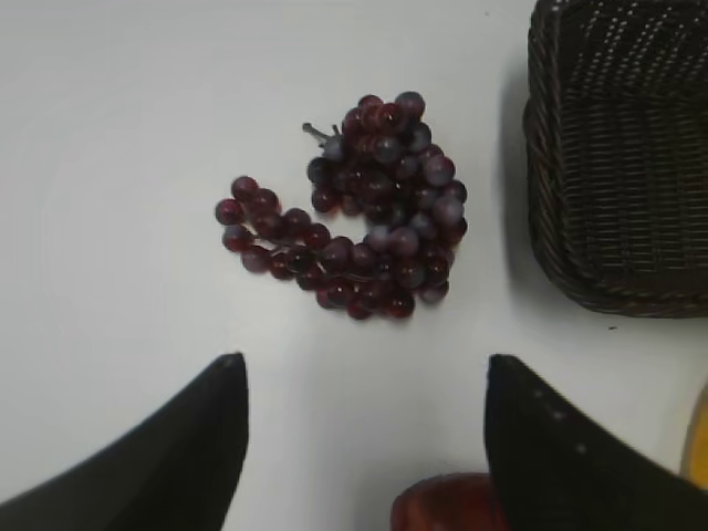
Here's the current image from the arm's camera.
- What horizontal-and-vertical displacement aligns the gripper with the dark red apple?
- 5cm to the right, 14cm down
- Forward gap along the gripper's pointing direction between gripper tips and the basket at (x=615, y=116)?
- 26cm
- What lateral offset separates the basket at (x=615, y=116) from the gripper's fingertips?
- 16cm to the right
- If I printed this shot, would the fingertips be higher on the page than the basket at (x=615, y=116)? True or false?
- False
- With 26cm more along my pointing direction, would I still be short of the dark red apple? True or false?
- False
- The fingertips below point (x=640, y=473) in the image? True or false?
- False
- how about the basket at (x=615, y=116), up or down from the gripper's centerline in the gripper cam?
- Up
